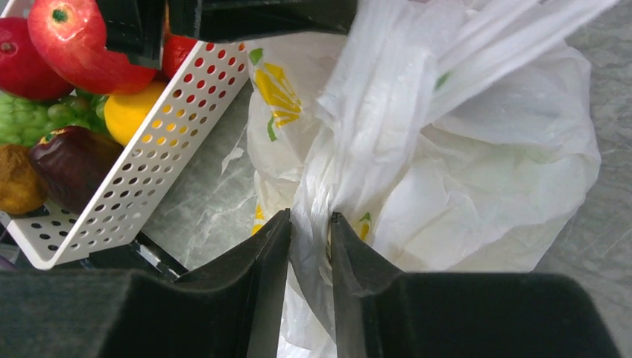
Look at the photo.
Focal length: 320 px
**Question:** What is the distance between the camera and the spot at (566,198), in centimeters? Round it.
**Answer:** I'd say 15 centimeters.

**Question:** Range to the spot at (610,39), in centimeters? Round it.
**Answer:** It's about 23 centimeters away.

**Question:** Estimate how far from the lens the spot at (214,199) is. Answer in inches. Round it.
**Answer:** Maybe 13 inches.

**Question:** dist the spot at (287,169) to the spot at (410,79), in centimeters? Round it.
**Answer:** Roughly 10 centimeters in a straight line.

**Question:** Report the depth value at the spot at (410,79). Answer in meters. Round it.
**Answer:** I'd say 0.12 meters.

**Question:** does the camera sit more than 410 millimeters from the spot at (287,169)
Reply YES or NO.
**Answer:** NO

